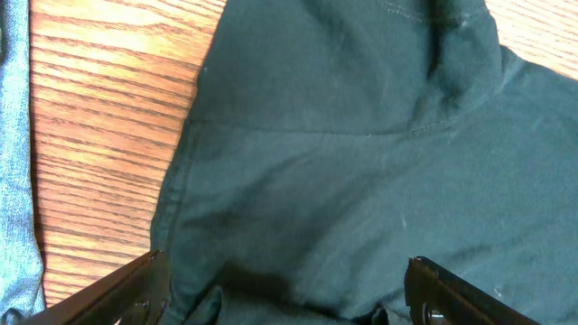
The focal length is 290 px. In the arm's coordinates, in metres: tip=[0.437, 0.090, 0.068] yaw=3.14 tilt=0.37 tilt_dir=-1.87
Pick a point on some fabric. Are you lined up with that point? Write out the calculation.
Fabric: pixel (377, 149)
Spot straight below the gripper: (273, 208)
Offset right in the image: about 0.061 m
Offset up in the image: about 0.034 m
Image right, in the arm's axes = (cos(yaw), sin(yaw)) = (cos(3.14), sin(3.14)) = (-1.000, 0.002)
Image up, in the arm's axes = (-sin(yaw), cos(yaw)) = (-0.002, -1.000)
Move = offset right * image right + offset up * image up = 0.061 * (-1.000, 0.002) + 0.034 * (-0.002, -1.000) = (-0.061, -0.034) m
New position = tip + move = (0.437, 0.090) + (-0.061, -0.034) = (0.376, 0.056) m
Length of the move = sqrt((-0.061)^2 + (-0.034)^2) = 0.070 m
Lined up (within 0.02 m)? 0.070 >= 0.02, so no
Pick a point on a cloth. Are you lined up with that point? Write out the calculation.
Cloth: pixel (21, 262)
Spot straight below the gripper: (273, 208)
Offset right in the image: about -0.129 m
Offset up in the image: about -0.023 m
Image right, in the arm's axes = (cos(yaw), sin(yaw)) = (cos(3.14), sin(3.14)) = (-1.000, 0.002)
Image up, in the arm's axes = (-sin(yaw), cos(yaw)) = (-0.002, -1.000)
Move = offset right * image right + offset up * image up = -0.129 * (-1.000, 0.002) + (-0.023) * (-0.002, -1.000) = (0.129, 0.023) m
New position = tip + move = (0.437, 0.090) + (0.129, 0.023) = (0.566, 0.113) m
Length of the move = sqrt(0.129^2 + 0.023^2) = 0.131 m
Lined up (within 0.02 m)? 0.131 >= 0.02, so no
